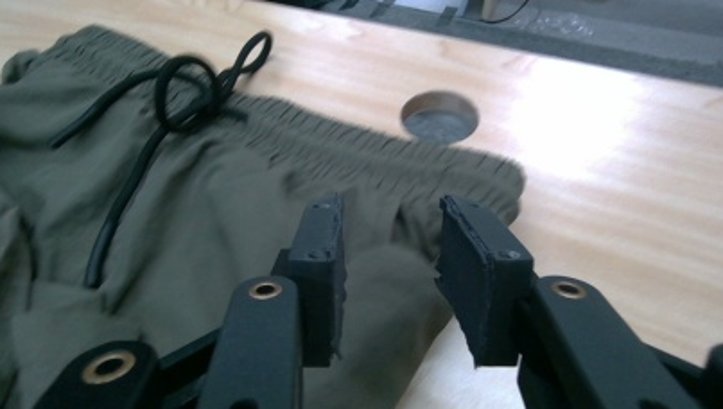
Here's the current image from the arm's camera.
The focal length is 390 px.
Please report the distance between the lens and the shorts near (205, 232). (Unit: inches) 8.2 in
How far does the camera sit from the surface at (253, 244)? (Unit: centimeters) 19.1 cm
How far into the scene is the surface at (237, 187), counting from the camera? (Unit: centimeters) 21.1 cm
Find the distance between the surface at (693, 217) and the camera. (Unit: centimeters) 18.9 cm
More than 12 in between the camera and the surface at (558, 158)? no
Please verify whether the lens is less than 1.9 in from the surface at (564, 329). no
